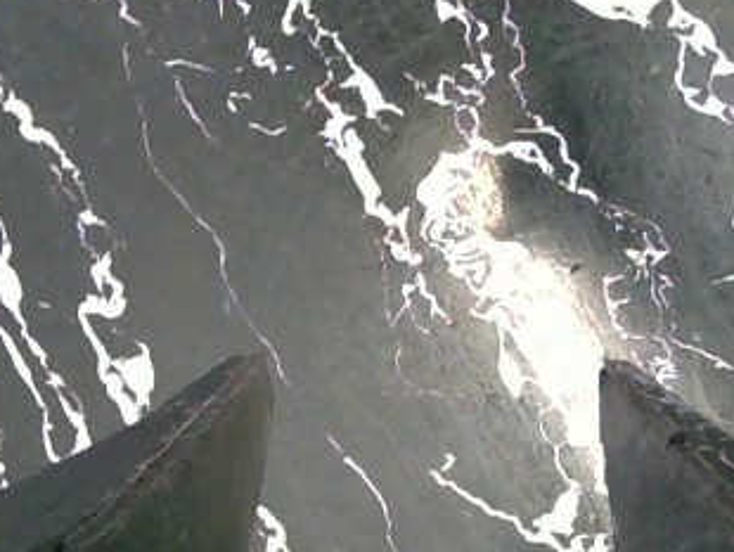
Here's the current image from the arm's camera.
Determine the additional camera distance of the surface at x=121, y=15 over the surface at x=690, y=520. Roughly 22.8cm.
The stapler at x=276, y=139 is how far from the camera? There isn't a stapler in this view.
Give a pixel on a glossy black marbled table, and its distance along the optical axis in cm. x=486, y=216, 30.4cm
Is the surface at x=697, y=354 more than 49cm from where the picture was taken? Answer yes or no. no
